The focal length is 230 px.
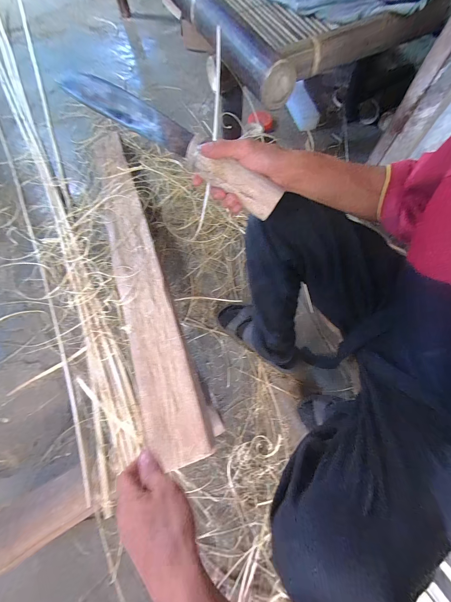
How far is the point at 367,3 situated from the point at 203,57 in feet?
2.53

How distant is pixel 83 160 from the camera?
0.89 m

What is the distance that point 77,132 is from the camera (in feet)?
2.97

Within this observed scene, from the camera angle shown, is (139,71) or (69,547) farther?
(139,71)

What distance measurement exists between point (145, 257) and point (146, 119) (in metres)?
0.37

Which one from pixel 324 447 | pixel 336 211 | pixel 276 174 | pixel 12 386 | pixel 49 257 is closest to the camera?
pixel 324 447

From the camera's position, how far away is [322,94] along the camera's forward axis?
3.066 feet

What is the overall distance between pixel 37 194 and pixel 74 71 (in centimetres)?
63.8

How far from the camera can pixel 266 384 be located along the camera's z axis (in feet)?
1.93

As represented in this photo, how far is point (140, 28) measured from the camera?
3.621 feet

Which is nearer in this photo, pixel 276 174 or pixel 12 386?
pixel 276 174

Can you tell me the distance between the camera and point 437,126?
0.53 metres

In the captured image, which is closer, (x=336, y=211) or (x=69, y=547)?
(x=336, y=211)

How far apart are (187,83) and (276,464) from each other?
1.42m

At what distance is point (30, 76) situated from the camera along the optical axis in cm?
107.1

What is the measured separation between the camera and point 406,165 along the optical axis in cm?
30.8

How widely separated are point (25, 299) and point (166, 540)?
2.578ft

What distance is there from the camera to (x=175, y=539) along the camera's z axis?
0.603 feet

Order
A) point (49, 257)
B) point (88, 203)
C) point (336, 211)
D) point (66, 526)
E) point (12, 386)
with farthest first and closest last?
point (88, 203), point (49, 257), point (12, 386), point (66, 526), point (336, 211)

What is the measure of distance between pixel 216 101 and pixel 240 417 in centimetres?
85.7

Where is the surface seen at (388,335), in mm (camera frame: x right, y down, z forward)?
(240, 51, 343)

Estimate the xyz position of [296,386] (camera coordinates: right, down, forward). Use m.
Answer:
(0.180, 0.217, 0.588)

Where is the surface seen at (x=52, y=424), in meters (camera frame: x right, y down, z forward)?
(-0.432, 0.308, 0.582)
